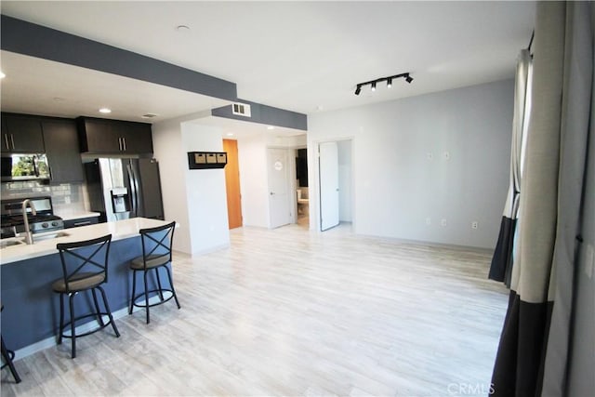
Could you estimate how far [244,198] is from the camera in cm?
743

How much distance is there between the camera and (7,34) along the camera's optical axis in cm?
197

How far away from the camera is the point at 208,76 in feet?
11.0

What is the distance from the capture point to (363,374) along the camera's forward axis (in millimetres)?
2004

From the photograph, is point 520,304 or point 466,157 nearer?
point 520,304

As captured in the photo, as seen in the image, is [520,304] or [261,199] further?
[261,199]

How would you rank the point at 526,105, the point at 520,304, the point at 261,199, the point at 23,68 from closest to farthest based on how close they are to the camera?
the point at 520,304 < the point at 23,68 < the point at 526,105 < the point at 261,199

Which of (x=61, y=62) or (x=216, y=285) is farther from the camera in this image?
(x=216, y=285)

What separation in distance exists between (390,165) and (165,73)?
4140 mm

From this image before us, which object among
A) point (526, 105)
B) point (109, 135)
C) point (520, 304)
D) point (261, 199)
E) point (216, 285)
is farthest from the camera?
point (261, 199)

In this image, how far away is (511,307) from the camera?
1.33m

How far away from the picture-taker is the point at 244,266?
4387mm

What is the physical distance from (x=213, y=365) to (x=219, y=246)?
10.9 feet

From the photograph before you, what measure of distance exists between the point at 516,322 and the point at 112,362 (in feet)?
9.51

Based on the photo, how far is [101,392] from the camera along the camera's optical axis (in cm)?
193

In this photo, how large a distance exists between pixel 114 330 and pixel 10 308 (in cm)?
83

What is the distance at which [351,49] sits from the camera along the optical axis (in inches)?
112

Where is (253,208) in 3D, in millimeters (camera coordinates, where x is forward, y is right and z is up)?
(7270, -1208, -280)

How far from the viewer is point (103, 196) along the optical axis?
172 inches

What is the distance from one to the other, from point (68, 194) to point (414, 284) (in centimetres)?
567

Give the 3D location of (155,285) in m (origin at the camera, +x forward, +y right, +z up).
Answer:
(3.31, -1.77, -1.09)

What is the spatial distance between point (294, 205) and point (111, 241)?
17.4 ft

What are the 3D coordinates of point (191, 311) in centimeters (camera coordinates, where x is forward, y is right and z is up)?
(302, -121, -129)
